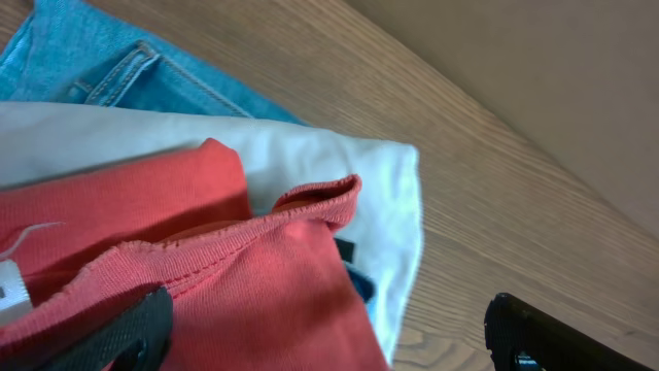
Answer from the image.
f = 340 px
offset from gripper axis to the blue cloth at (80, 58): 131 mm to the left, 56 mm up
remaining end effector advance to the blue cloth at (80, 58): 115 mm
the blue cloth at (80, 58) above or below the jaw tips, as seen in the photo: above
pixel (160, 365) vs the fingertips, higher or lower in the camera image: lower
